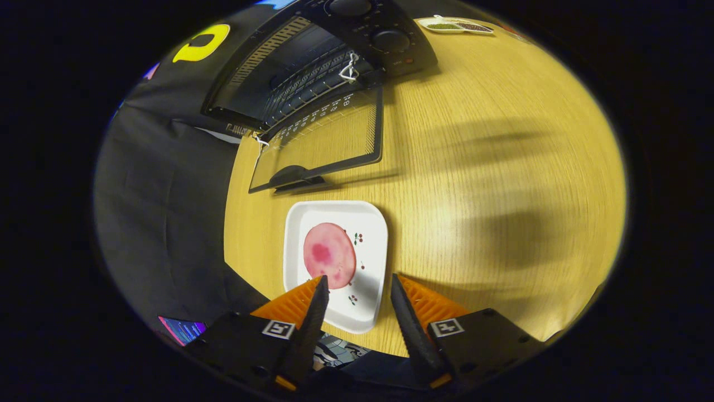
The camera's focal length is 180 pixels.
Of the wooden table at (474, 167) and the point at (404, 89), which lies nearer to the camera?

The wooden table at (474, 167).

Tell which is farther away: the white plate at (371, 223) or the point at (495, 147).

The white plate at (371, 223).

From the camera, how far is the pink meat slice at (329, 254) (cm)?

Approximately 18.1 cm.

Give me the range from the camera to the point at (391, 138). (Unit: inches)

Approximately 6.5 in.

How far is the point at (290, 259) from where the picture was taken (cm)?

Approximately 21.3 cm.

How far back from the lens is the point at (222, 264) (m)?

Approximately 0.536 m.

